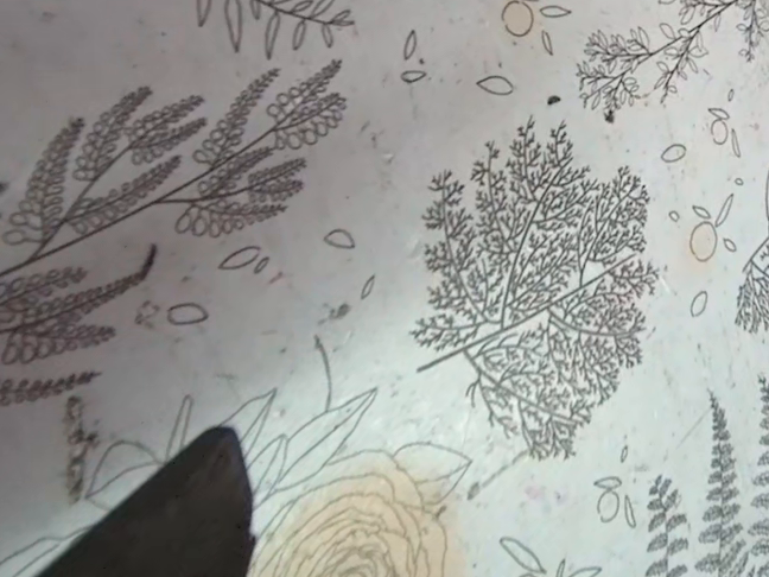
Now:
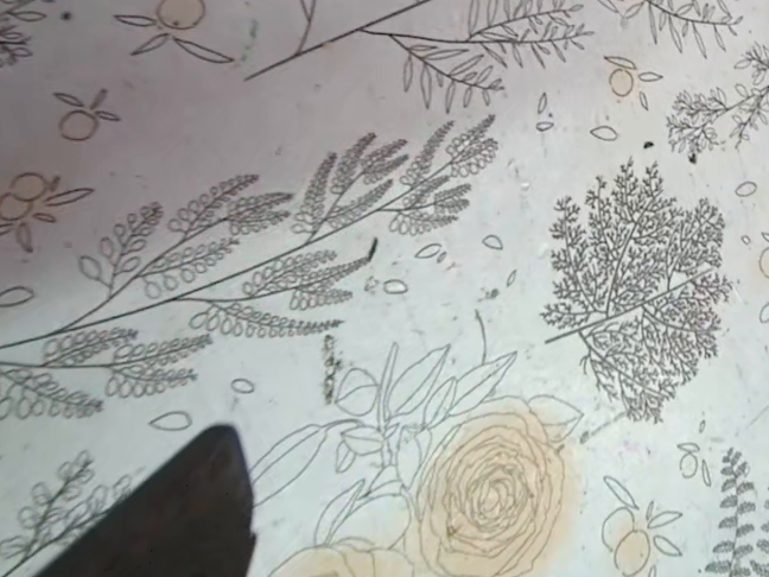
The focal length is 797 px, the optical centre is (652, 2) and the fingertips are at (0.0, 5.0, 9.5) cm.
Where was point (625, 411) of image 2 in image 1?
[528, 448]
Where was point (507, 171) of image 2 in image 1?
[359, 139]
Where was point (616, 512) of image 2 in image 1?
out of view
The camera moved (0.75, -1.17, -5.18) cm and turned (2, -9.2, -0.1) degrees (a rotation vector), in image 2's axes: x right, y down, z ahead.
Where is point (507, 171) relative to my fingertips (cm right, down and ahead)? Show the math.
Match in image 1: (359, 139)
Lens distortion: small
Without the rotation = (359, 139) rotated by (-2, 9.2, 0.1) degrees = (496, 161)
Parallax in x = 496 − 507 = -11 px
Pixels from centre = 496 − 652 = -156 px
Depth = (focal length × move right − pixels from centre × move ahead) / parallax = (797 × 0.75 − (-156) × (-5.18)) / (-11) = (597.75 − 808.08) / (-11) = -210.33 / (-11) = 19.1 cm
Right of the camera ≈ -3.5 cm
Down from the camera ≈ 3.8 cm
Offset = (right, down, depth) − fingertips = (-3.5, 3.8, 19.1) − (0.0, 5.0, 9.5) = (-3.5, -1.2, 9.6) cm
Between the fingers? no
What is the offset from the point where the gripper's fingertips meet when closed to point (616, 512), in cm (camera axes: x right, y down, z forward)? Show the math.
Match in image 1: out of view, so can't triangulate
Depth by eye ≈ 20.5 cm
Right of the camera ≈ -0.9 cm
Down from the camera ≈ 12.2 cm
Offset = (right, down, depth) − fingertips = (-0.9, 12.2, 20.5) − (0.0, 5.0, 9.5) = (-0.9, 7.2, 11.0) cm
Between the fingers? no
